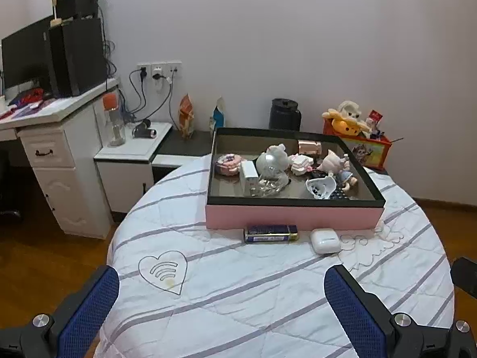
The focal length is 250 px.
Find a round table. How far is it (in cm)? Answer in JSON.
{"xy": [246, 334], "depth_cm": 24.0}
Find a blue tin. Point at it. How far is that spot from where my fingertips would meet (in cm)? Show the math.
Where the fingertips would meet: pixel (219, 260), depth ~ 13.1 cm
Blue tin: pixel (271, 233), depth ~ 34.4 cm
Ahead = object depth - fingertip depth = 34.4 - 13.1 = 21.3 cm
Right of the fingertips ~ 7.3 cm
Down from the fingertips ~ 2.0 cm
Straight-line distance = sqrt(ahead**2 + right**2 + down**2) = sqrt(21.3**2 + 7.3**2 + 2.0**2) = 22.6 cm
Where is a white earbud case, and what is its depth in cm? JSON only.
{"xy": [325, 241], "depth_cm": 32.7}
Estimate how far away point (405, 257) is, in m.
0.308
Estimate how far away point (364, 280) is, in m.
0.287
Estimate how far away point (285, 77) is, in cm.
113.2
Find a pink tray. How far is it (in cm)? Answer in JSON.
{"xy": [290, 217], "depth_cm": 34.9}
